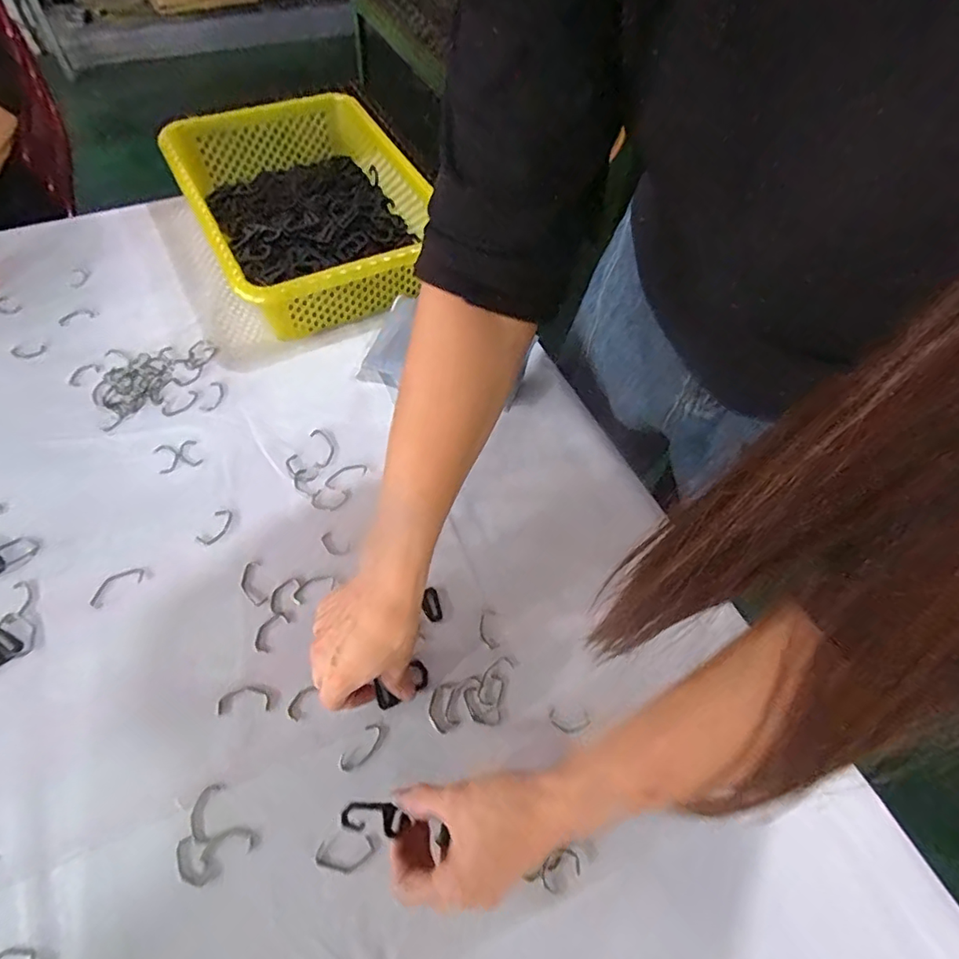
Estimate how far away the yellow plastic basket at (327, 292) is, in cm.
67.8
